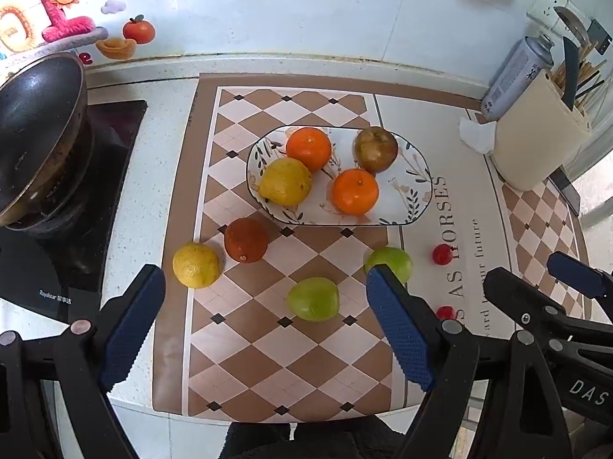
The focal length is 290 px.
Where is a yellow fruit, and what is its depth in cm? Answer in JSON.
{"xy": [286, 180], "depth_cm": 35.0}
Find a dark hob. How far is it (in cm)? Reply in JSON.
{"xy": [51, 274], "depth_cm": 34.7}
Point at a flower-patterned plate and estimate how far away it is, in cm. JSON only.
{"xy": [404, 184], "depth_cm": 40.9}
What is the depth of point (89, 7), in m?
0.362
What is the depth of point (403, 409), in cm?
27.1
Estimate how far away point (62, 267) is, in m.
0.353
